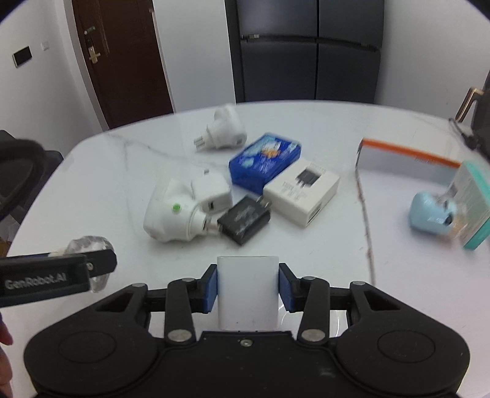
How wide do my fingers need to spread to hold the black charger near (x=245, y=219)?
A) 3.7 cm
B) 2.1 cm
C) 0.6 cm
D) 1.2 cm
A) 3.7 cm
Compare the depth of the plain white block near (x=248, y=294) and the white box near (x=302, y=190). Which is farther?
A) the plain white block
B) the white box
B) the white box
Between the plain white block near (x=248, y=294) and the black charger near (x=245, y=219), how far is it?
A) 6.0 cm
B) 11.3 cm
B) 11.3 cm
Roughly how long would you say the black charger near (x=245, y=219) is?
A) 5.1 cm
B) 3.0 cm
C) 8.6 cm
A) 5.1 cm
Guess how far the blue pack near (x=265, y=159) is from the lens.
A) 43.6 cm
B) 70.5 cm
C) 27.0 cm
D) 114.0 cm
C) 27.0 cm
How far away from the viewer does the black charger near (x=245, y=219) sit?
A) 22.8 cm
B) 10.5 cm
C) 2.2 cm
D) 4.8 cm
A) 22.8 cm
